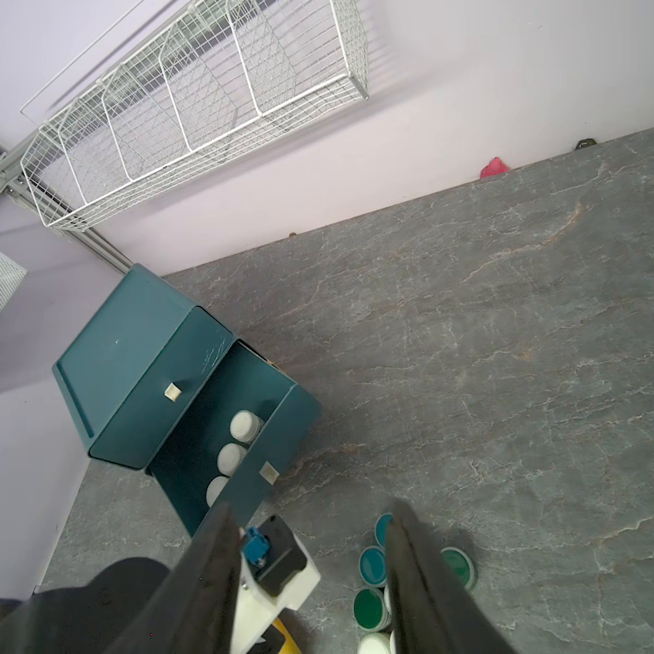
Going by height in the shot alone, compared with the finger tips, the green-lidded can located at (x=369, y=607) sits lower.
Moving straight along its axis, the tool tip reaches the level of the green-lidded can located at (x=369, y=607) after 144 millimeters.
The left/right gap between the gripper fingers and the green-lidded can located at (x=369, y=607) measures 58 millimeters right.
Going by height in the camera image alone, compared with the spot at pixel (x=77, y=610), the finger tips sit higher.
